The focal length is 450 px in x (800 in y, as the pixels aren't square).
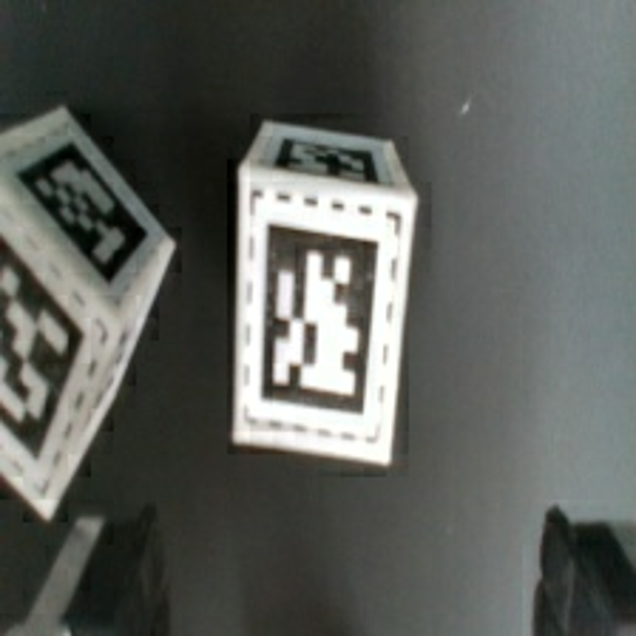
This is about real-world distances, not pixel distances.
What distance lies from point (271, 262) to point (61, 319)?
0.040m

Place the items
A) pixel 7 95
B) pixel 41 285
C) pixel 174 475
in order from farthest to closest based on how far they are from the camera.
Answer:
pixel 174 475, pixel 7 95, pixel 41 285

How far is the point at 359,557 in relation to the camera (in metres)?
0.130

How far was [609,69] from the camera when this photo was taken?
10.2 cm

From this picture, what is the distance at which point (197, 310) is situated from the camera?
0.375 ft

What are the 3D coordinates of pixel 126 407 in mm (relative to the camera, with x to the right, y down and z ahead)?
(-52, 14, 120)

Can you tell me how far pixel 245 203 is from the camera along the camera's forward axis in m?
0.078

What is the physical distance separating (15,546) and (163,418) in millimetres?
51

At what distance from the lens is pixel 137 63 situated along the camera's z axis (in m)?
0.102

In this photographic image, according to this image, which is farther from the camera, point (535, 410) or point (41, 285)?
point (535, 410)

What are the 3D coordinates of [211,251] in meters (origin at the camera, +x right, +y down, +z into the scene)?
(-0.028, -0.009, 0.111)

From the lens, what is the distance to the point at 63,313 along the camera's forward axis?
0.083 metres

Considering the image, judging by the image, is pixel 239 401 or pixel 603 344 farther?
pixel 603 344

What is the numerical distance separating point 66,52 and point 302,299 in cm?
6.6

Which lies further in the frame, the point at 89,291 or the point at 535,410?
the point at 535,410

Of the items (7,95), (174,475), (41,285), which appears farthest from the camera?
(174,475)

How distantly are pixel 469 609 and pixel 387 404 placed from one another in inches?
2.70

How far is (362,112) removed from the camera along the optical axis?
4.10 inches

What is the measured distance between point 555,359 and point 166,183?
0.101 metres

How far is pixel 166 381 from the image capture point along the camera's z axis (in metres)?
0.118

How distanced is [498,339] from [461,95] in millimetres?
37

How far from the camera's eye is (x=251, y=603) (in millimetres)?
133

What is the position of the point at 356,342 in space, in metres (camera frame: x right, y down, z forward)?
(0.006, 0.003, 0.083)
